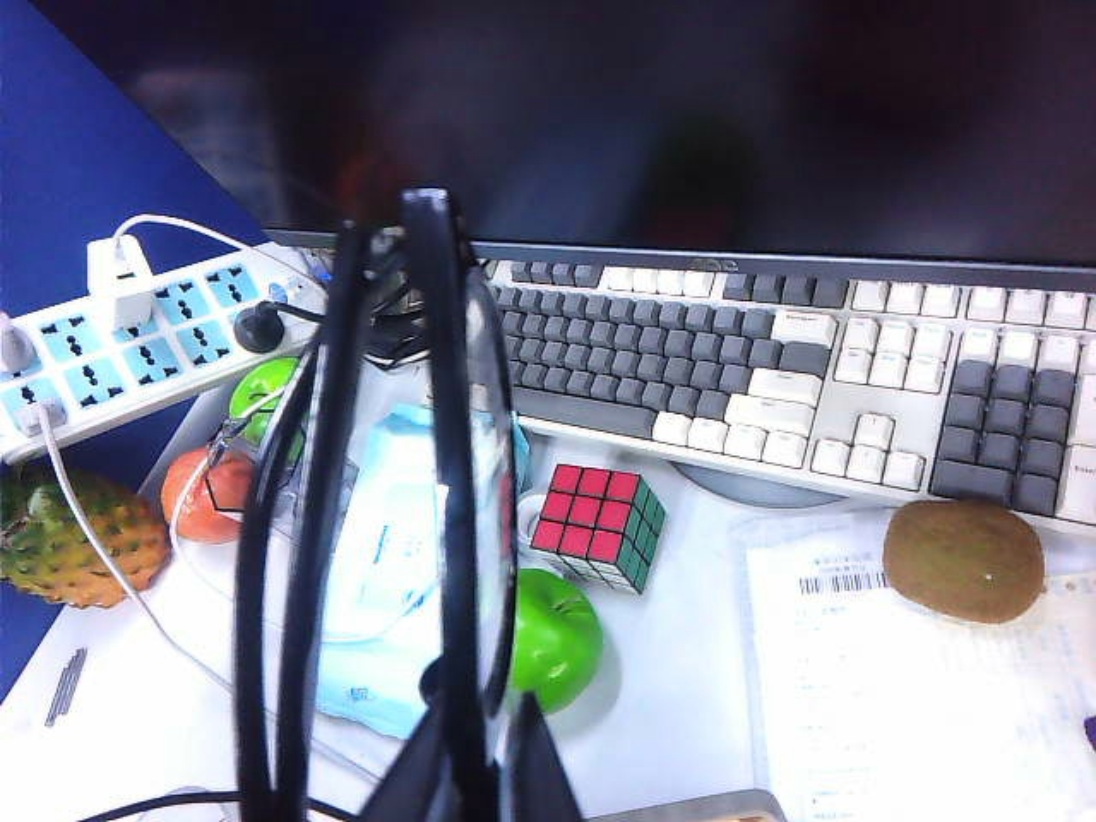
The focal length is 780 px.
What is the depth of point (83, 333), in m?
0.602
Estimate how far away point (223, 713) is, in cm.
56.5
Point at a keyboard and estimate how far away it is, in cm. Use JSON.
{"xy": [771, 377], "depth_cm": 47.4}
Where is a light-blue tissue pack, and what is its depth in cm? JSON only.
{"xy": [387, 565], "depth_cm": 51.9}
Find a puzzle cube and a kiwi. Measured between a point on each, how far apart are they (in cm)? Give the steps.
Puzzle cube: at (600, 528), depth: about 45.6 cm
Kiwi: at (963, 562), depth: about 36.9 cm
Difference in the image plane: about 16.6 cm
Depth difference = 45.6 - 36.9 = 8.7 cm
Distance = sqrt(difference in the image plane^2 + depth difference^2) = sqrt(16.6^2 + 8.7^2) = 18.7 cm
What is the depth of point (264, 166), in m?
0.435
